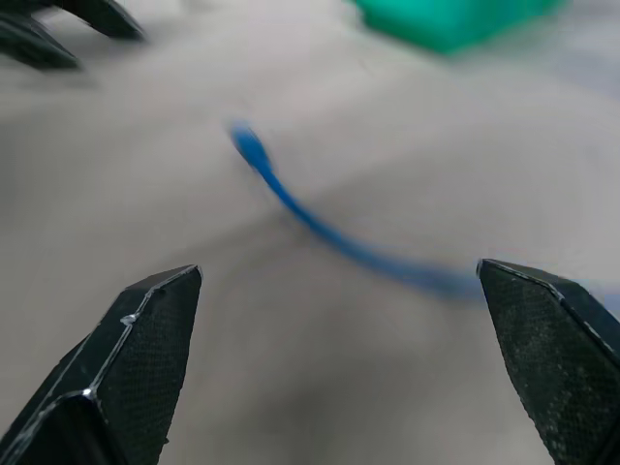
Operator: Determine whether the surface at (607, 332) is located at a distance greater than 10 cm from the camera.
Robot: no
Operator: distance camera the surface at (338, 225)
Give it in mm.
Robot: Somewhere near 145 mm.
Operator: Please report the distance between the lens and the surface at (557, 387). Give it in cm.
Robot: The surface at (557, 387) sits about 6.9 cm away.
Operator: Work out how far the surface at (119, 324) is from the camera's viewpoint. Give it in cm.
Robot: The surface at (119, 324) sits about 6.6 cm away.
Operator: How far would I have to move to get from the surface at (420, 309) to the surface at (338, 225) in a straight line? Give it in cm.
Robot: It comes to 4.6 cm.
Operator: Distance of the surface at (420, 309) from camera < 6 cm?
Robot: no
